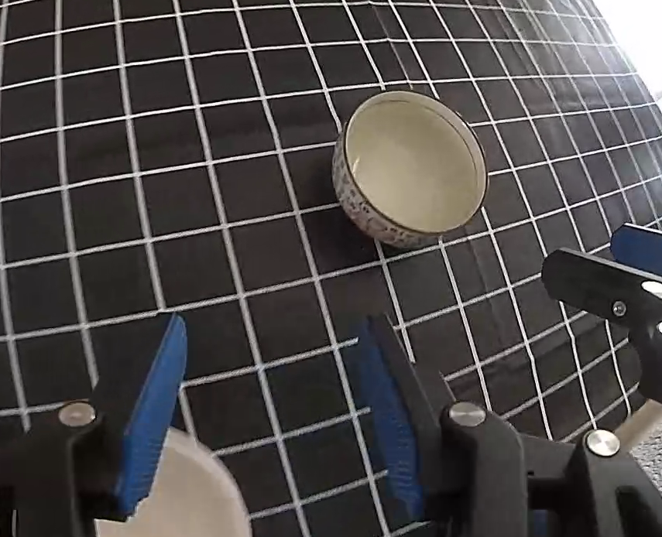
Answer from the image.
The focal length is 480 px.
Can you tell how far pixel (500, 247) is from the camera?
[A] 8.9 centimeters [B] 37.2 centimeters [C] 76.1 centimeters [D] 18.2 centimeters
B
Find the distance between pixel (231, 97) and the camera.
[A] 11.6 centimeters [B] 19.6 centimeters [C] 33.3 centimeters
C
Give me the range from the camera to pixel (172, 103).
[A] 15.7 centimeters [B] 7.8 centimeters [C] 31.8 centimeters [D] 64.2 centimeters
C
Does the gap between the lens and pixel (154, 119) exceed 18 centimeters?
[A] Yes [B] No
A
